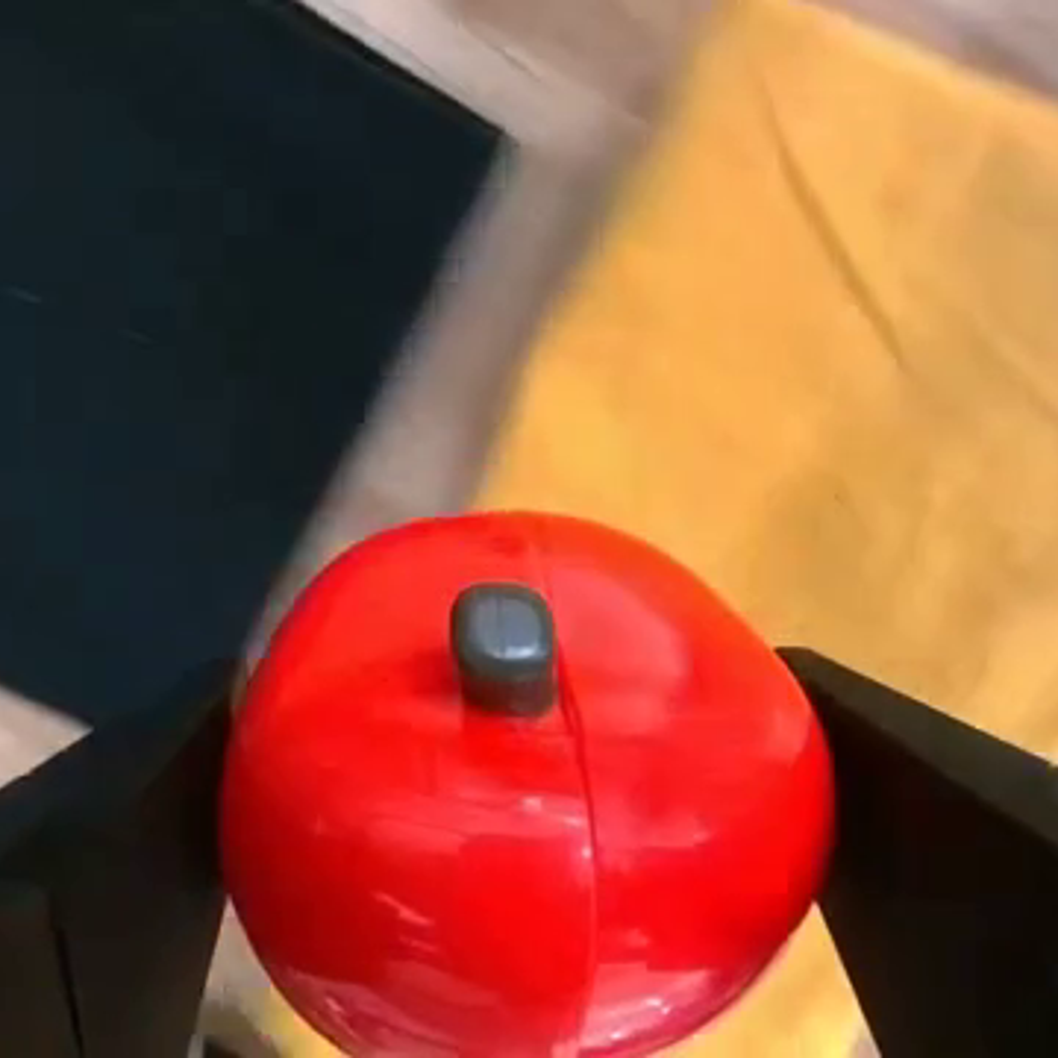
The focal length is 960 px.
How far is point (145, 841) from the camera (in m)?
0.074
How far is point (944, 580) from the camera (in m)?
0.164
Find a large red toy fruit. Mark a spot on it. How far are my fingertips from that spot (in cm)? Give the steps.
Where the fingertips would meet: pixel (521, 695), depth ≈ 10.9 cm
Large red toy fruit: pixel (527, 777), depth ≈ 7.6 cm
Forward = object depth - fingertip depth = 7.6 - 10.9 = -3.3 cm
Right of the fingertips ≈ -0.3 cm
Down from the fingertips ≈ 0.1 cm
Straight-line distance = √(forward² + right² + down²) = √((-3.3)² + (-0.3)² + 0.1²) = 3.3 cm
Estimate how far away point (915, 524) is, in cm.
16.1
